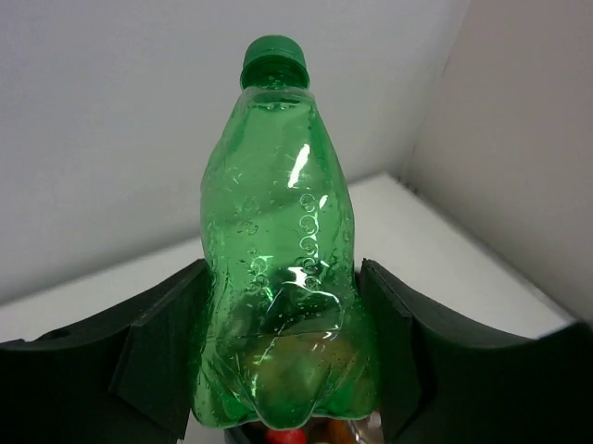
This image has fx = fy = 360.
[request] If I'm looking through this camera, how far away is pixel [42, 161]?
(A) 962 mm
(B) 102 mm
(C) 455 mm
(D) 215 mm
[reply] C
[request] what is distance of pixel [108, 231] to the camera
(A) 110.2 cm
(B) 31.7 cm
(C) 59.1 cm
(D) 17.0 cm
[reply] C
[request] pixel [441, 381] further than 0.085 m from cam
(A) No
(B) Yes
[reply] A
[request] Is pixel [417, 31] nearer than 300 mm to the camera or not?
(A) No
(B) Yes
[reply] A
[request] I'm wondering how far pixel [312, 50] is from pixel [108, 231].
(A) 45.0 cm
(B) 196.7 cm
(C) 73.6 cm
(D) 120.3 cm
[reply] A
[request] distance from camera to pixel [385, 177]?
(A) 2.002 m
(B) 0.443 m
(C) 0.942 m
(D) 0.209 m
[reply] C
